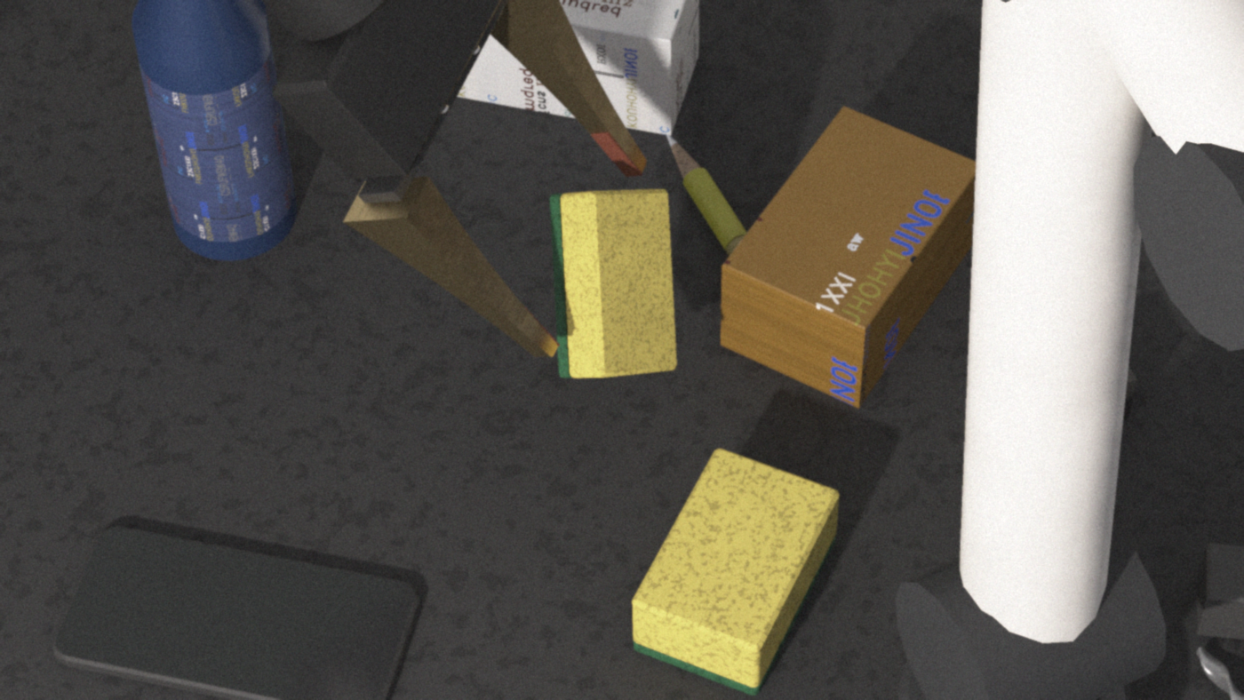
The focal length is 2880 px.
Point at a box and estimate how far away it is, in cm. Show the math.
Location: (849, 256)
Edges: (769, 367), (926, 141)
Size in pixels = sqrt((926 - 769)^2 + (367 - 141)^2) = 275 px
Actual size ≈ 13.8 cm
Distance = focal length * actual size / size in pixels = 2880 * 13.8 / 275 = 144.5 cm
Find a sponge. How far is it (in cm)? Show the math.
Location: (735, 571)
Edges: (684, 669), (783, 471)
Size in pixels = sqrt((783 - 684)^2 + (669 - 471)^2) = 221 px
Actual size ≈ 10.4 cm
Distance = focal length * actual size / size in pixels = 2880 * 10.4 / 221 = 135.5 cm
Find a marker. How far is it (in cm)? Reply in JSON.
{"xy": [708, 199], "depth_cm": 148.8}
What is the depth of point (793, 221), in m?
1.412
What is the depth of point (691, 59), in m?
1.551
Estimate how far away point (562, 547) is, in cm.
137.1
